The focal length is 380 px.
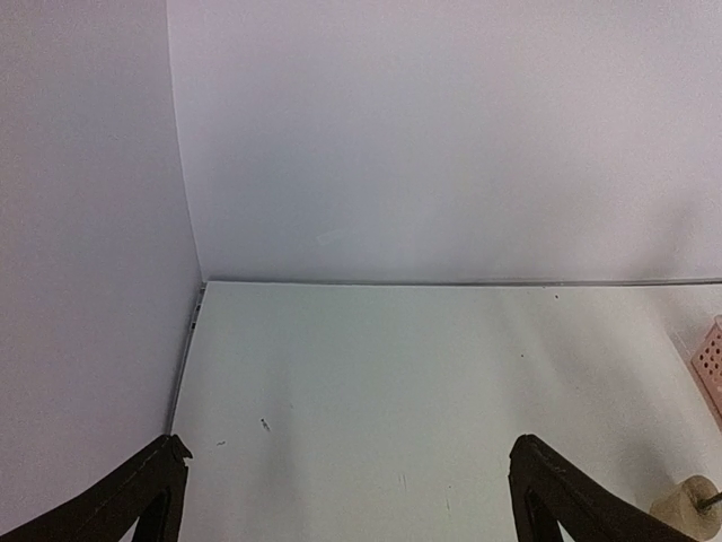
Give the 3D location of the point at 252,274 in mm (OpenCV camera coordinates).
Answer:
(-130, 13, 493)

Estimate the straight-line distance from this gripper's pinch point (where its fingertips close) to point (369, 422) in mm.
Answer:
272

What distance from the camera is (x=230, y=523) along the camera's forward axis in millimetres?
257

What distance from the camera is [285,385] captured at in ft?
1.214

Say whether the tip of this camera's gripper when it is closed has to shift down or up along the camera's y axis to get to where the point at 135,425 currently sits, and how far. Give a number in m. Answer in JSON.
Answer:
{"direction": "down", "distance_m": 0.074}

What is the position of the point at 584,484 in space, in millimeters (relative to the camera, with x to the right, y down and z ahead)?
(50, 47, 63)

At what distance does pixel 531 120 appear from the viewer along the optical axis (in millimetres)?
382

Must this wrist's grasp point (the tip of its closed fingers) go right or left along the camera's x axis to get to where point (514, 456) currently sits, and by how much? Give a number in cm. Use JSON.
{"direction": "right", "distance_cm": 4.6}

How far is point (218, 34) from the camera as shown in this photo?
0.300 metres

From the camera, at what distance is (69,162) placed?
172 mm

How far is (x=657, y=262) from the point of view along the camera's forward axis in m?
0.555

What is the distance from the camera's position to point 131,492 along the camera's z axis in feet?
0.211

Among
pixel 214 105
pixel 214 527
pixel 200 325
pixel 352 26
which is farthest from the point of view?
pixel 200 325

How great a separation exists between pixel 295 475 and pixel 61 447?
202 millimetres

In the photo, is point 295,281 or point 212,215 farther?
point 295,281

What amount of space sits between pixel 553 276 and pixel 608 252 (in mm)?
109

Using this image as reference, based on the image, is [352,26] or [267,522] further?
[352,26]

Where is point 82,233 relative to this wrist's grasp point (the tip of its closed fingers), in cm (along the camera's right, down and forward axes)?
(-16.2, -7.2, 10.0)

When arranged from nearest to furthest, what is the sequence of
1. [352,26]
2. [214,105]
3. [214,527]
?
1. [214,527]
2. [352,26]
3. [214,105]

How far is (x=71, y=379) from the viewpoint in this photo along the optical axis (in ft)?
0.567

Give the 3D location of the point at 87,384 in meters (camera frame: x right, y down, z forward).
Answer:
(-0.162, 0.074, 0.190)

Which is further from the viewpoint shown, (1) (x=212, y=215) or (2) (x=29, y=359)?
(1) (x=212, y=215)

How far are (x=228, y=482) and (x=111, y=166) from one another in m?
0.270

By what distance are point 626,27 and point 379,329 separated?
0.467 meters

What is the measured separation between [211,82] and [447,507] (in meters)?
0.450

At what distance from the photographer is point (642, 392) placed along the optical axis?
1.236ft

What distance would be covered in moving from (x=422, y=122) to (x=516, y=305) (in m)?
0.273
